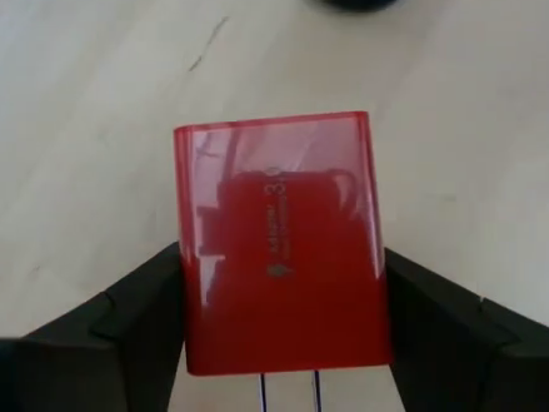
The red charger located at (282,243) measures 4.4 centimetres across.
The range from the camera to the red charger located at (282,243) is 8.8 centimetres.
